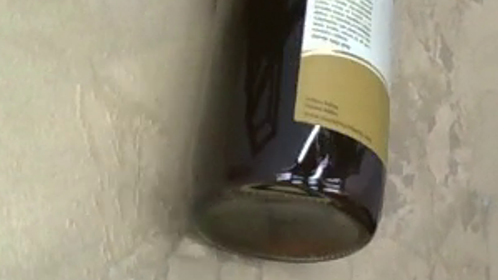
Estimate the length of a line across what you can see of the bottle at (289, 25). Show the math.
True span ≈ 6.7 cm
Opposite edges: (222, 18), (392, 38)
Span in the image = √((392 − 222)² + (38 − 18)²) = 171 px
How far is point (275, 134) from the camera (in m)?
0.243
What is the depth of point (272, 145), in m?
0.243
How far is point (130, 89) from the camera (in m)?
0.288
